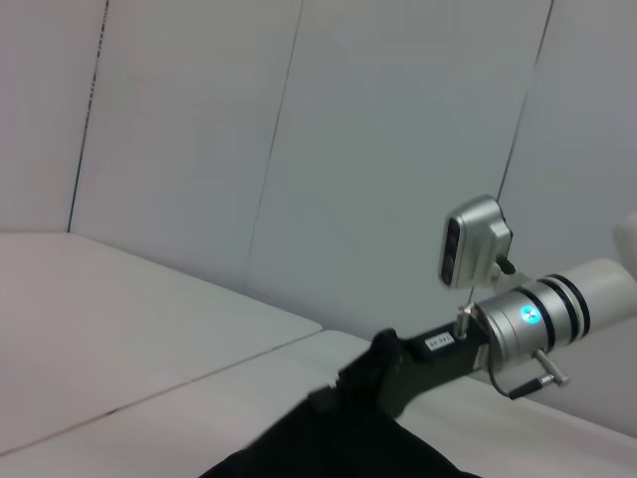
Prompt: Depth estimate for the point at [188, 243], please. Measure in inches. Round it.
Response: Roughly 42 inches.

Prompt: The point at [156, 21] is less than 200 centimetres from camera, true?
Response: yes

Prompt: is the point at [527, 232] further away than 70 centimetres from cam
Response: yes

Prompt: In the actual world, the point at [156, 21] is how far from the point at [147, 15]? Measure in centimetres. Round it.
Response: Around 2 centimetres, point to point.

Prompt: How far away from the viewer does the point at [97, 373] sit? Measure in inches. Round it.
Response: Estimated at 24 inches.

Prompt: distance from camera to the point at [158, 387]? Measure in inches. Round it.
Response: 24 inches.

